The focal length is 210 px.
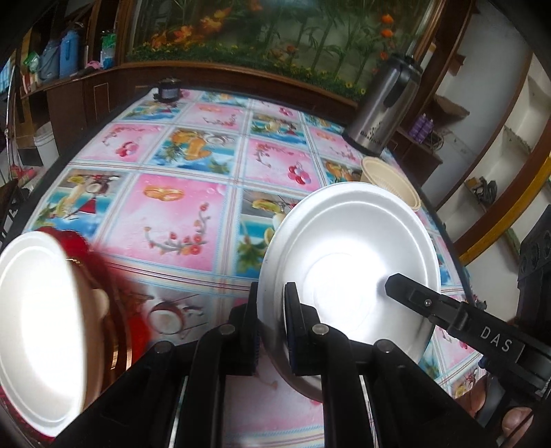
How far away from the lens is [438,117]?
1028mm

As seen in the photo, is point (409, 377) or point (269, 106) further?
point (269, 106)

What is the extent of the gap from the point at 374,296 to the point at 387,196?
0.249 feet

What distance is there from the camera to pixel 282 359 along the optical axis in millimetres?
89

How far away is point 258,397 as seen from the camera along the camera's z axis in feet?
0.445

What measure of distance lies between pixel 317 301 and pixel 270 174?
0.223 m

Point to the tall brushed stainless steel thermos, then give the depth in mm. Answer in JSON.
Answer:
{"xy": [382, 107], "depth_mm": 401}

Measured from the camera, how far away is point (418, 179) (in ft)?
4.528

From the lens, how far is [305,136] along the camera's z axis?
0.448m

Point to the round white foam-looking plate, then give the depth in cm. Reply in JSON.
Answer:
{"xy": [348, 255], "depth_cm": 15.0}

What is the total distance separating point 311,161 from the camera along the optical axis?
37.9 cm

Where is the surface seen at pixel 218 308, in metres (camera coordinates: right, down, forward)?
(-0.048, 0.067, 0.177)

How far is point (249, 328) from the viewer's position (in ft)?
0.260

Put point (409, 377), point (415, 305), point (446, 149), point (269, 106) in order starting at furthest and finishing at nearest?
point (446, 149), point (269, 106), point (415, 305), point (409, 377)

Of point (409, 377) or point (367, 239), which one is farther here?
point (367, 239)

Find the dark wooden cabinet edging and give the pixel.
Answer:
[103,90]

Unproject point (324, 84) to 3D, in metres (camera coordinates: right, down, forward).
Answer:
(0.316, -0.916, 1.041)

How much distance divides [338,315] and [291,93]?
1.257 meters

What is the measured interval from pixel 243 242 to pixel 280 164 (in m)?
0.172

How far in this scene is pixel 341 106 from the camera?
43.83 inches
